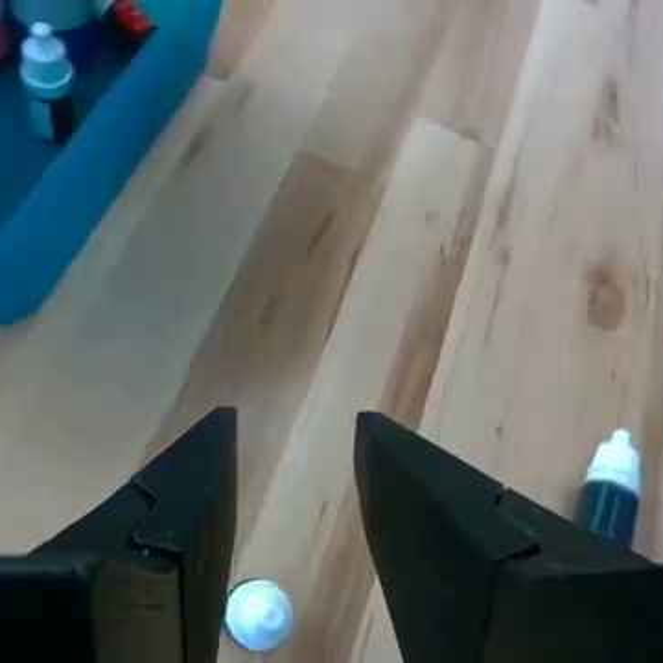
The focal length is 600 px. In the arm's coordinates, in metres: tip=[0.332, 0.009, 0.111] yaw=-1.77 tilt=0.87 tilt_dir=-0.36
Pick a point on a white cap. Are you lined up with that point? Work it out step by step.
White cap: pixel (253, 614)
Spot straight below the gripper: (228, 543)
Offset right in the image: about 0.008 m
Offset up in the image: about -0.021 m
Image right, in the arm's axes = (cos(yaw), sin(yaw)) = (cos(-1.77), sin(-1.77)) = (-0.198, -0.980)
Image up, in the arm's axes = (-sin(yaw), cos(yaw)) = (0.980, -0.198)
Move = offset right * image right + offset up * image up = 0.008 * (-0.198, -0.980) + (-0.021) * (0.980, -0.198) = (-0.022, -0.004) m
New position = tip + move = (0.332, 0.009) + (-0.022, -0.004) = (0.310, 0.005) m
Distance to move = sqrt((-0.022)^2 + (-0.004)^2) = 0.022 m
Lined up (within 0.02 m)? 0.022 >= 0.02, so no
